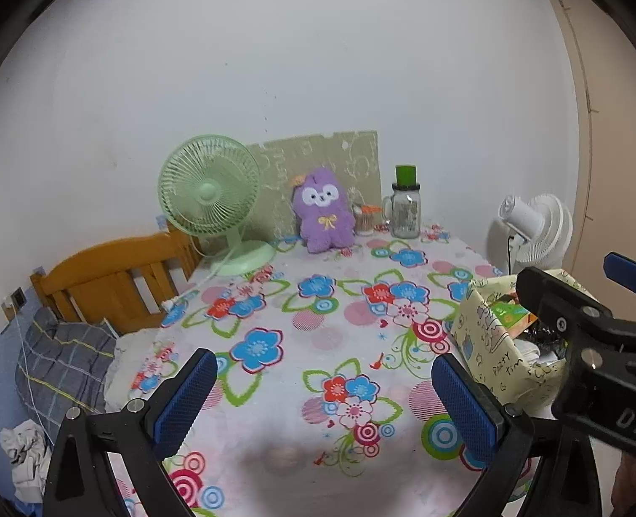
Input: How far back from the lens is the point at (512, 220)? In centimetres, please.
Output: Depth: 64.4 cm.
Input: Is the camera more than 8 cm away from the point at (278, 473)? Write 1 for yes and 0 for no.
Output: 1
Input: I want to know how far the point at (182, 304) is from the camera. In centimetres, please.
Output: Looks like 49.8 cm.
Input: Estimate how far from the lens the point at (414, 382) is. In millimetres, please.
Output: I'd say 272 mm.
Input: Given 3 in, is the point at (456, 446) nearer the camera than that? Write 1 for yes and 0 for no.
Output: 0
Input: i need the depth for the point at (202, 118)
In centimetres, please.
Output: About 58.7 cm.
